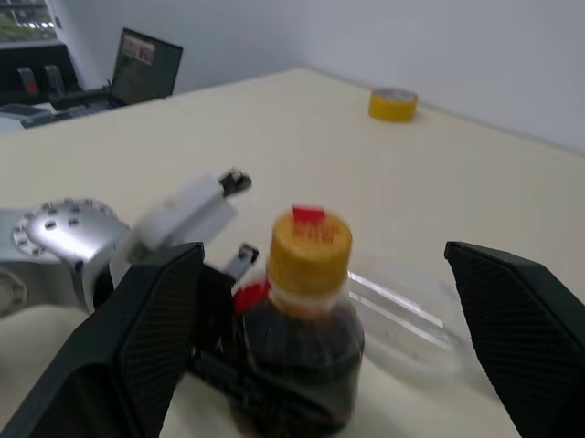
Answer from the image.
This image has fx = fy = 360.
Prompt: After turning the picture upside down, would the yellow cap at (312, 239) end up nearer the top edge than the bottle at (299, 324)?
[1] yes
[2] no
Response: 2

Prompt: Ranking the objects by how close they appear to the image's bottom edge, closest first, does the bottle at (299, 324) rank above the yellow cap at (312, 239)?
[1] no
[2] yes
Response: 2

